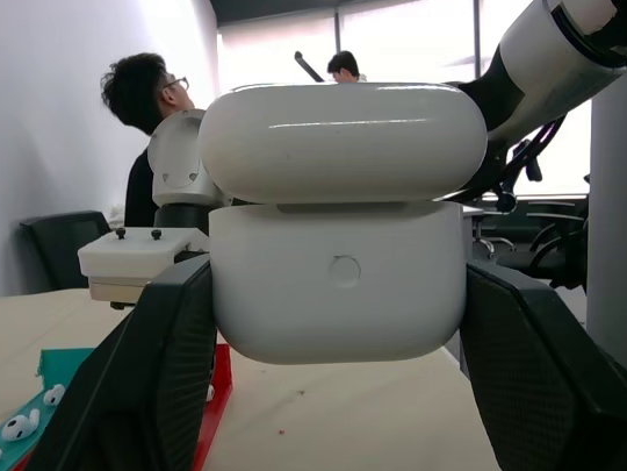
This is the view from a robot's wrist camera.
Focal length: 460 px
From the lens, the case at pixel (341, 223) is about 8.6 centimeters away.
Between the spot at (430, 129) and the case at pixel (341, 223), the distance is 2.3 centimeters.
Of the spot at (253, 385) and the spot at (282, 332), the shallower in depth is the spot at (282, 332).
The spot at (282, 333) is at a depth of 8.5 centimeters.
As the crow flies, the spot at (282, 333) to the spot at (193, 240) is 19.1 centimeters.
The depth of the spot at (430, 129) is 7.8 centimeters.
